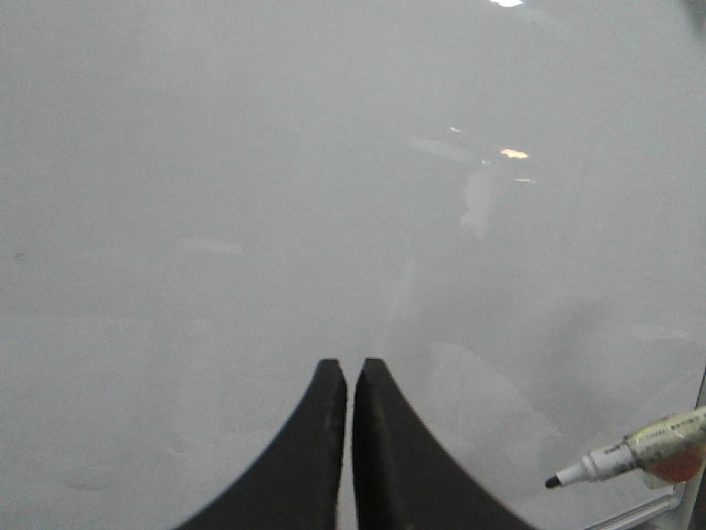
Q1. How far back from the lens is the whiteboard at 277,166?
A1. The depth is 8.5 in.

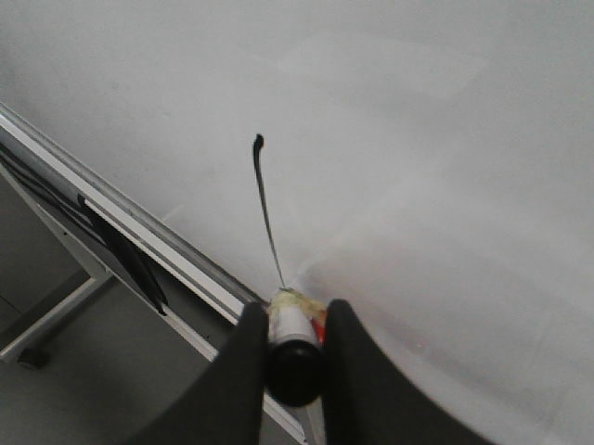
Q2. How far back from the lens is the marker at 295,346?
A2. The depth is 3.6 in.

